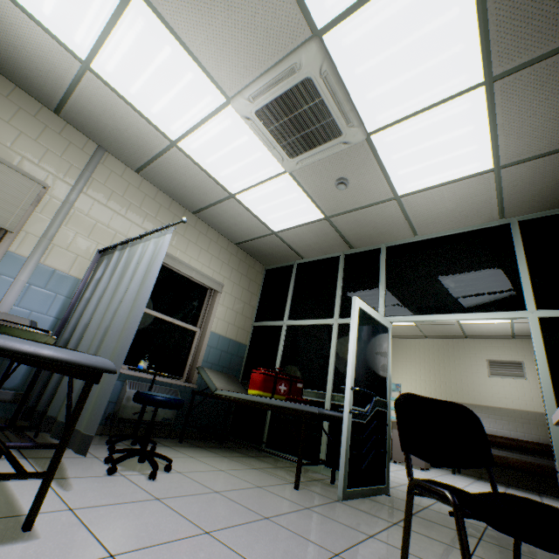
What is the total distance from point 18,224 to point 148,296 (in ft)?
6.67

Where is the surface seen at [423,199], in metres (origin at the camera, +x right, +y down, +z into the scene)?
(1.79, -1.00, 3.48)

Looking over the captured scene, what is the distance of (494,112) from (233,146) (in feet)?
8.38

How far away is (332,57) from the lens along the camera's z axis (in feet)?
7.48

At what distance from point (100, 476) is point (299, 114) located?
134 inches

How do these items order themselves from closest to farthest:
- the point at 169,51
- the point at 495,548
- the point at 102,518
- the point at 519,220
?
the point at 102,518 < the point at 495,548 < the point at 169,51 < the point at 519,220

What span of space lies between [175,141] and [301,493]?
3.95m

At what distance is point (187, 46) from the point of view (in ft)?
7.91

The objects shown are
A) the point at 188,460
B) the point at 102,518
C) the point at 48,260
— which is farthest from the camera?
the point at 48,260

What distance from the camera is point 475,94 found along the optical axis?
92.1 inches

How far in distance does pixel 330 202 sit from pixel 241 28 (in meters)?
2.11

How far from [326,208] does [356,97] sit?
1560 millimetres

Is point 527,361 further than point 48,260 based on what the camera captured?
Yes

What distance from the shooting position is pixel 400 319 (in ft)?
12.4

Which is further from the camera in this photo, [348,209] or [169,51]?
[348,209]

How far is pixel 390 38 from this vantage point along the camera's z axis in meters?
2.11

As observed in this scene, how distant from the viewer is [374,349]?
343 cm

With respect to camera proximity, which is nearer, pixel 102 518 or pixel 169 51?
pixel 102 518

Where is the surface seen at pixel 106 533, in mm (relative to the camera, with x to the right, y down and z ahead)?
(-797, 1166, 1284)

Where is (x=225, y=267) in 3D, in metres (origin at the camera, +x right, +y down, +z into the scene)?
(-0.98, -0.22, 5.12)

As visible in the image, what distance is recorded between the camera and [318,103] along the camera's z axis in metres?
2.57

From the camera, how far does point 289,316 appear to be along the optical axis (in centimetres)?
502

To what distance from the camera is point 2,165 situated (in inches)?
112
